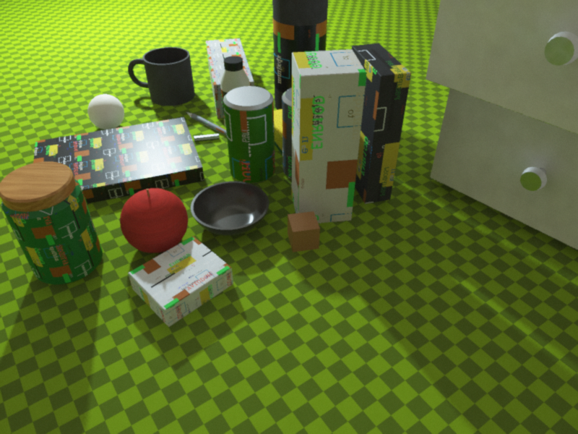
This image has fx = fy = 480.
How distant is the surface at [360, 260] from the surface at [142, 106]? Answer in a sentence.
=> The distance is about 52.6 cm.
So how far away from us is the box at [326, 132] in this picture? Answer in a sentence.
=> It's roughly 54.1 cm from the lens.
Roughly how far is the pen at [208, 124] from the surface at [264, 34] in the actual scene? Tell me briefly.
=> Somewhere around 45.4 cm.
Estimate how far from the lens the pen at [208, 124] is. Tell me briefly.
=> Close to 81.3 cm.
